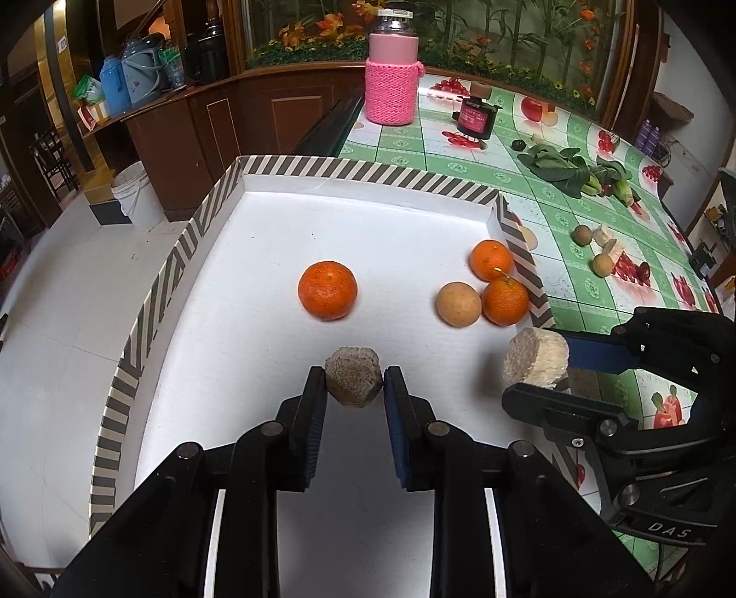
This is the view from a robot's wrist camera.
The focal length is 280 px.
Input: Planning a pinch grasp: is the orange-brown fruit at pixel 328,287 narrower than the 75 millimeters finger gap?
Output: yes
Input: hey which is further back, the white bucket or the orange-brown fruit at pixel 328,287
Output: the white bucket
Input: What is the Euclidean distance between the orange-brown fruit at pixel 328,287 and the tan round fruit at pixel 458,301?
Output: 73 millimeters
